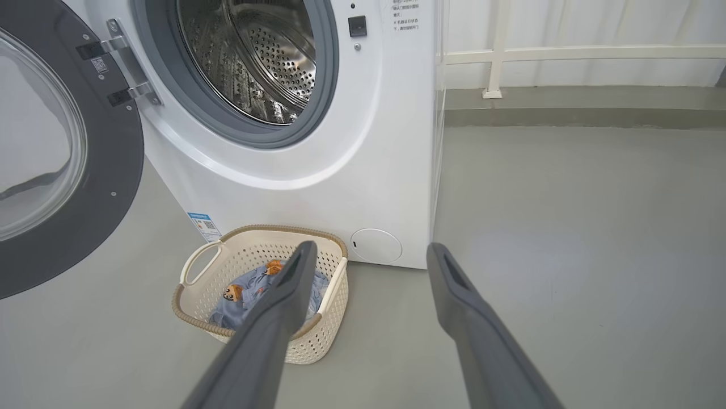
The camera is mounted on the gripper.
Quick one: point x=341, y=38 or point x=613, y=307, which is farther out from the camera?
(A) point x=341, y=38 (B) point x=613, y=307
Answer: (B) point x=613, y=307
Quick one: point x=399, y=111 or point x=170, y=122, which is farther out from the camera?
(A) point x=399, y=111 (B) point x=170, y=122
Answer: (B) point x=170, y=122
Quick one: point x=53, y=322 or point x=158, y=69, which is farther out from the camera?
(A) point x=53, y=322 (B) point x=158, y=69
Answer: (A) point x=53, y=322
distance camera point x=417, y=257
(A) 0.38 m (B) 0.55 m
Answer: (B) 0.55 m
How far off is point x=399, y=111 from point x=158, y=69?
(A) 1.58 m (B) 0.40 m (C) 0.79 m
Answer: (B) 0.40 m
